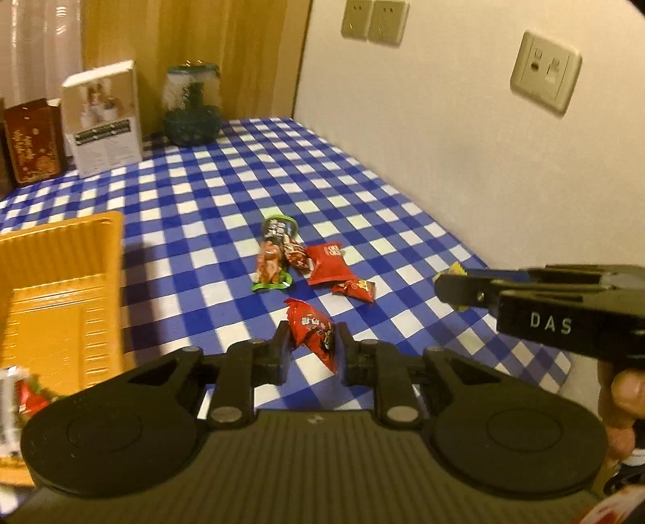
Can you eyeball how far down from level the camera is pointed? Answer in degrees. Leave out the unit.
43
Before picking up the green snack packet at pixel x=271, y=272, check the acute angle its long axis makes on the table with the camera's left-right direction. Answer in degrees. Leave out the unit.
89
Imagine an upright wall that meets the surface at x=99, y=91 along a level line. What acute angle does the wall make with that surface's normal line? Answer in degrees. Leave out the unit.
90
